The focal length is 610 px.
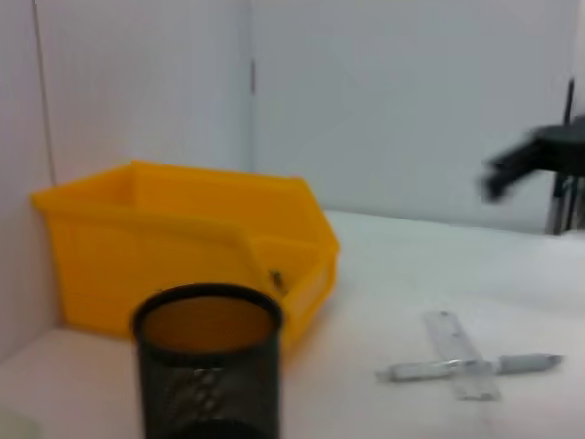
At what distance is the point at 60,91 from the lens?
494mm

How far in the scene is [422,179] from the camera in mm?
807

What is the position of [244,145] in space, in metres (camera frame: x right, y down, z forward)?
(-0.068, -0.105, 0.854)

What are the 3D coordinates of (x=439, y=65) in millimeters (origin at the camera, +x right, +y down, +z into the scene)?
(183, -192, 760)

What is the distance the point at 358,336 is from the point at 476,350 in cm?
9.5

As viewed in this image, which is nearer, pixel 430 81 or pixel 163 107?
pixel 163 107

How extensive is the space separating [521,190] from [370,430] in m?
0.474

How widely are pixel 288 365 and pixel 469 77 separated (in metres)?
0.459

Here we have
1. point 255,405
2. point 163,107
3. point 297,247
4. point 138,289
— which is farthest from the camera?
point 163,107

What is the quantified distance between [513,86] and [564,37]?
75 millimetres

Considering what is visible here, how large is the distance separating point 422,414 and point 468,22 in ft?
1.649

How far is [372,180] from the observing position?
2.724 ft

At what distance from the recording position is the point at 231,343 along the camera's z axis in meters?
0.369

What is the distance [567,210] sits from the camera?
2.487 m

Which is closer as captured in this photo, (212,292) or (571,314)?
(212,292)

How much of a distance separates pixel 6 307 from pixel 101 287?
70 millimetres

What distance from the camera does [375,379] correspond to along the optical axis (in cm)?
45.5

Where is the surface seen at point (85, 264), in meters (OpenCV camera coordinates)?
(-0.166, 0.036, 0.486)

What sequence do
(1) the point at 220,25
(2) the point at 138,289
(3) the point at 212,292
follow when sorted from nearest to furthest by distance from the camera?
(3) the point at 212,292 < (2) the point at 138,289 < (1) the point at 220,25

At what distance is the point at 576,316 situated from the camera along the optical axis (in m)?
0.559

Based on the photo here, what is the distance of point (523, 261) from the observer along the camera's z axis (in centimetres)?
68.2

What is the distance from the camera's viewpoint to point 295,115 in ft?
2.762

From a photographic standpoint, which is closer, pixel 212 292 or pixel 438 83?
pixel 212 292
